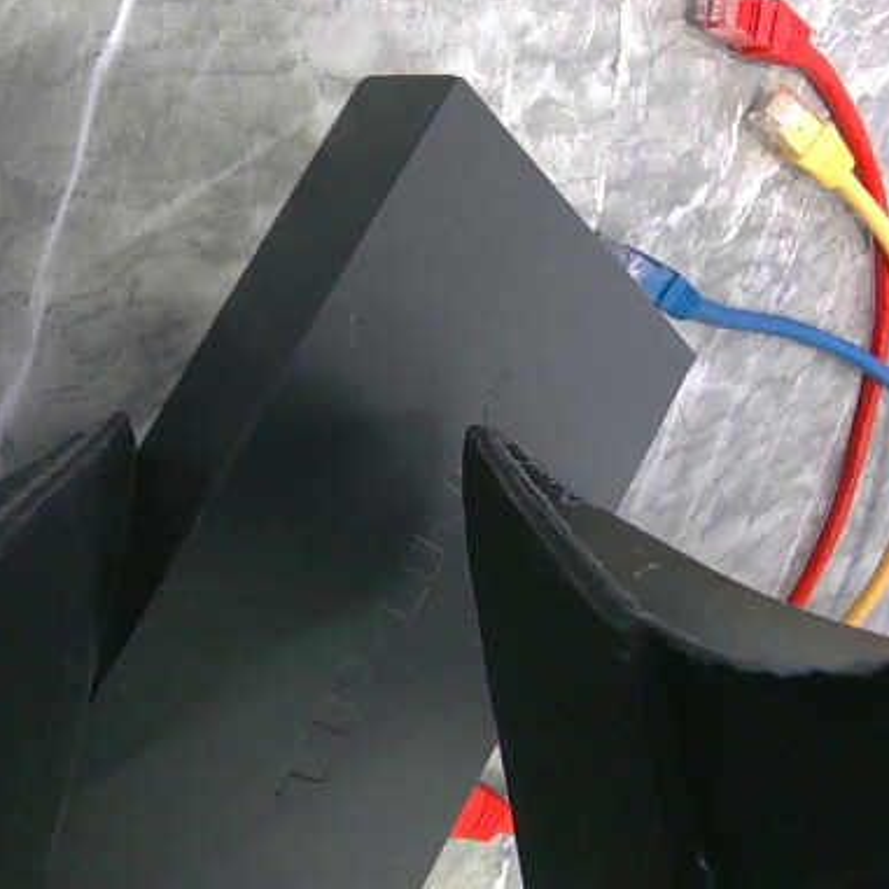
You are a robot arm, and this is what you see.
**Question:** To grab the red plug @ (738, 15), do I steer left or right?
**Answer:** The answer is right.

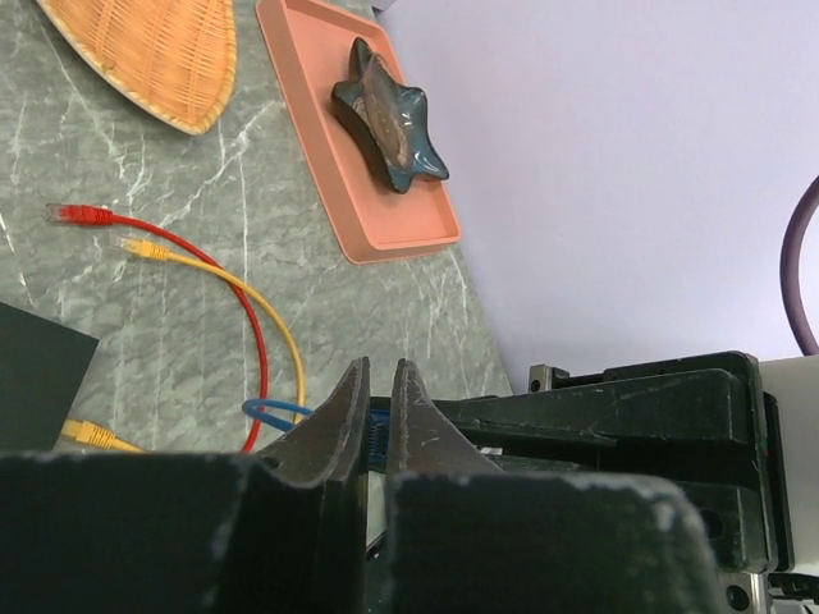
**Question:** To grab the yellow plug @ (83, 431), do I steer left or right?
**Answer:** The answer is left.

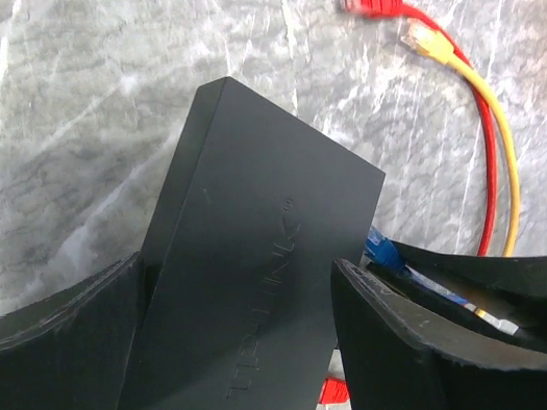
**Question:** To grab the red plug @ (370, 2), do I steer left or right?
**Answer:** The answer is right.

